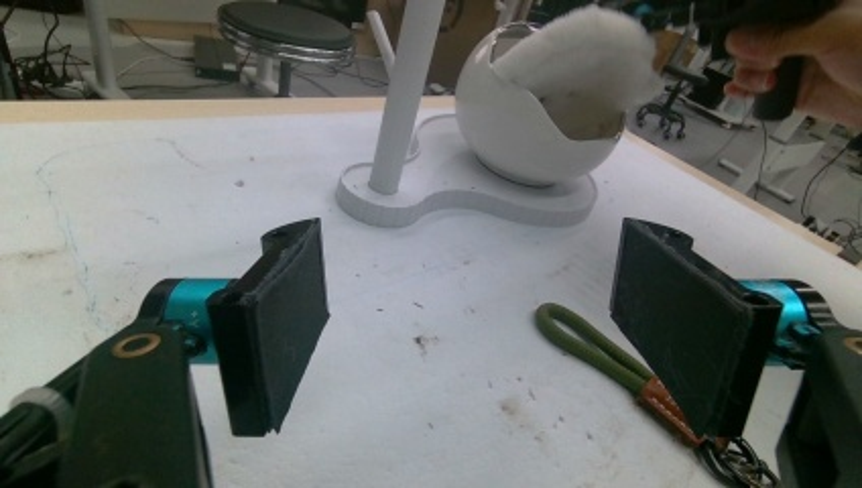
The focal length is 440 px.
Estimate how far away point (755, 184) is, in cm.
245.4
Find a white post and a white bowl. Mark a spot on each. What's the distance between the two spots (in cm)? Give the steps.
White post: pixel (419, 25), depth ≈ 23.3 cm
White bowl: pixel (519, 143), depth ≈ 31.4 cm
Difference in the image plane ≈ 8.2 cm
Depth difference = 31.4 - 23.3 = 8.1 cm
Distance = sqrt(difference in the image plane^2 + depth difference^2) = sqrt(8.2^2 + 8.1^2) = 11.5 cm
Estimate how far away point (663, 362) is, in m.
0.089
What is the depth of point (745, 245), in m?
0.420
